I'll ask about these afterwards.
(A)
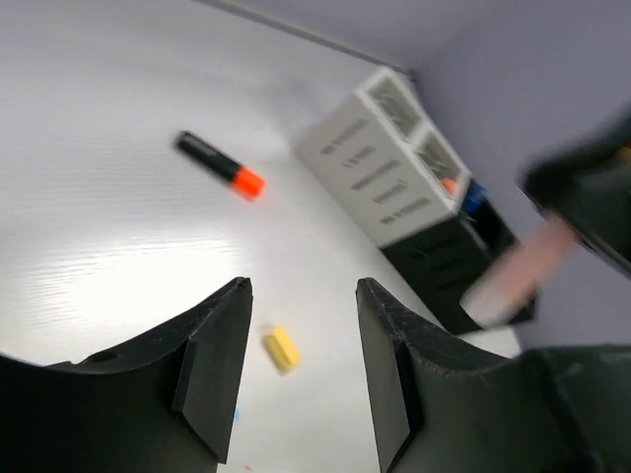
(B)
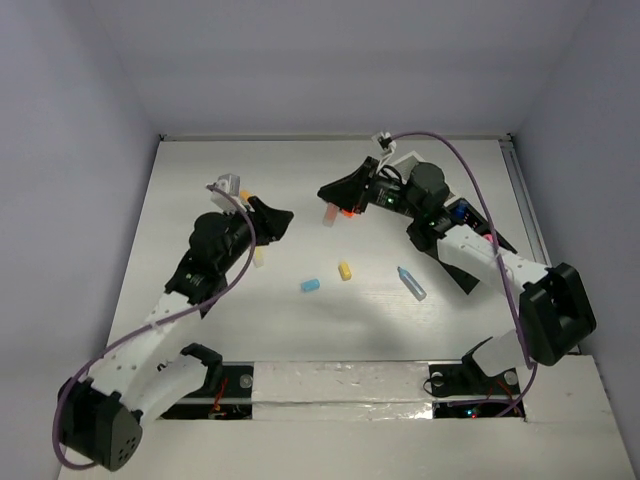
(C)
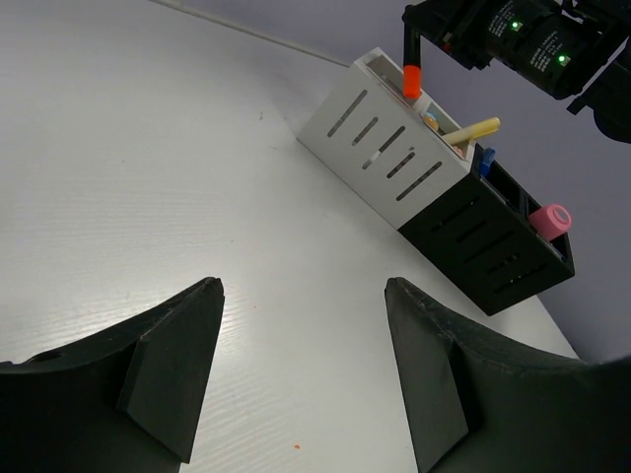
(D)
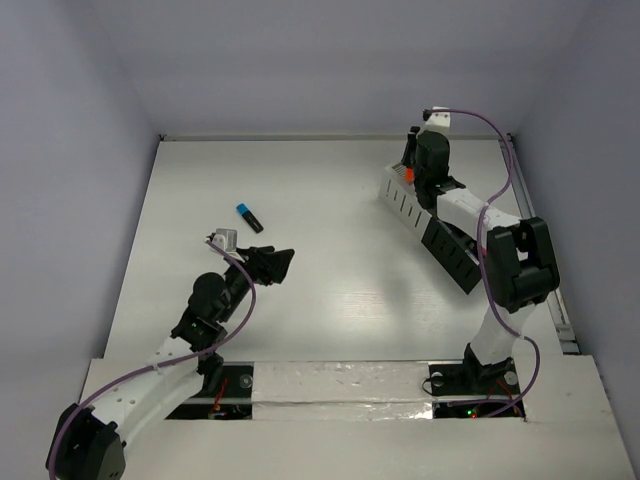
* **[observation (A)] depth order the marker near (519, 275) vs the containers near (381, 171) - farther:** the containers
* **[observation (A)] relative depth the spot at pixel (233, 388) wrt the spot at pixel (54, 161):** -208 mm
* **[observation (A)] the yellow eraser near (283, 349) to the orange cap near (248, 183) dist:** 185 mm
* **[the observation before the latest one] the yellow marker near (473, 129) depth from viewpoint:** 502 mm
